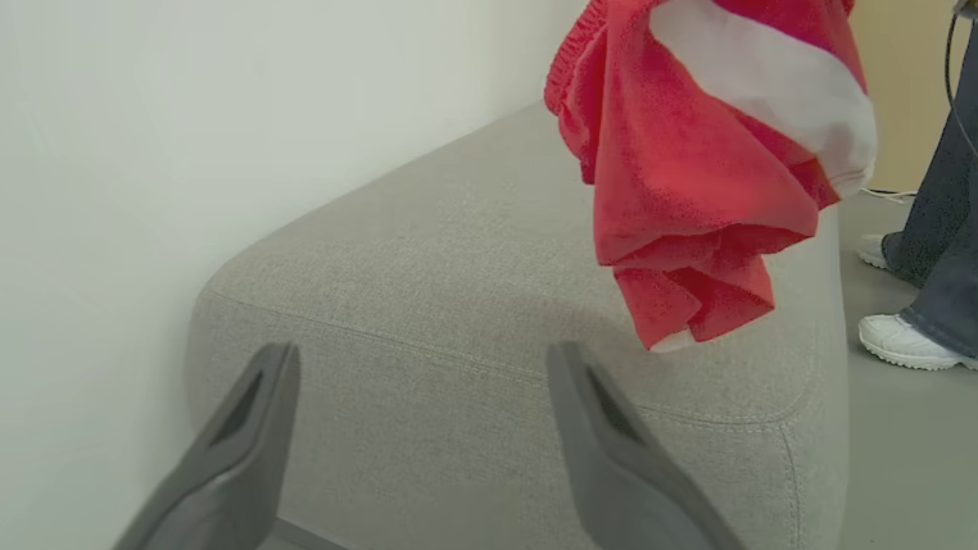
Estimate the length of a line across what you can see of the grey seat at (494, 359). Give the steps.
Actual size ~ 50.8 cm
Edges: (227, 266), (845, 481)
Size in the image = sqrt((845 - 227)**2 + (481 - 266)**2) = 654 px
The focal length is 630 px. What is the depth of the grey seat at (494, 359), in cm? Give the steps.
Distance = focal length * actual size / size in the image = 630 * 50.8 / 654 = 48.9 cm
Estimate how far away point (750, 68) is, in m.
0.245
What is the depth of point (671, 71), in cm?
23.4
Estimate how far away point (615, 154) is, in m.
0.225
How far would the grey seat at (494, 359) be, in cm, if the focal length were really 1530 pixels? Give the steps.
Distance = focal length * actual size / size in the image = 1530 * 50.8 / 654 = 118.8 cm
